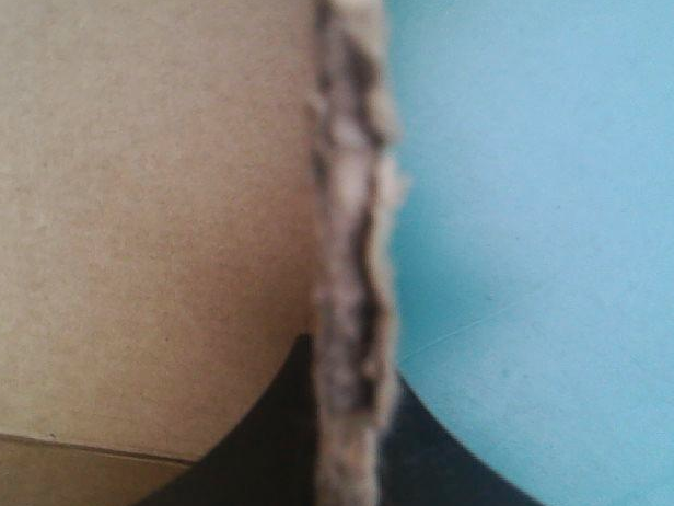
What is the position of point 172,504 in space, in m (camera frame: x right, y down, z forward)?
(-0.018, 0.028, 0.061)

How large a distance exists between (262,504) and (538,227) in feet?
0.486

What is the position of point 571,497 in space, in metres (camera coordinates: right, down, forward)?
(0.081, 0.085, 0.194)

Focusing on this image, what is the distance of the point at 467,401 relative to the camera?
0.194 metres

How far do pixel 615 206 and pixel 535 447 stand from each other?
87 mm

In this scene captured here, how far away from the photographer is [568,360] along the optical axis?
19.0 centimetres

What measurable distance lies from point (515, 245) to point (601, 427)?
0.070 m

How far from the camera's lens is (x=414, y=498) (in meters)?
0.064

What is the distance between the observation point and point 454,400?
0.195 metres

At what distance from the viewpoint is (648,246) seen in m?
0.183

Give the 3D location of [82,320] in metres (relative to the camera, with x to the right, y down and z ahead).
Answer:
(-0.076, 0.020, 0.163)

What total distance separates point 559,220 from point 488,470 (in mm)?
129

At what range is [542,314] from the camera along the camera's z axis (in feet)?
0.618

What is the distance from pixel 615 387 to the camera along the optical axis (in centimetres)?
19.0

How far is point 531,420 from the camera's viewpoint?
19.3 cm

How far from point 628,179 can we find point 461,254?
5.9 centimetres

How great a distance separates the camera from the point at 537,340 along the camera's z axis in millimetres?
190

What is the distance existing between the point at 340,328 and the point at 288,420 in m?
0.100

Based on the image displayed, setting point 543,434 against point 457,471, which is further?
point 543,434

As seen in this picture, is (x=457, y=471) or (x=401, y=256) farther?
(x=401, y=256)

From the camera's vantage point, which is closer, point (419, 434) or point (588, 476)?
point (419, 434)
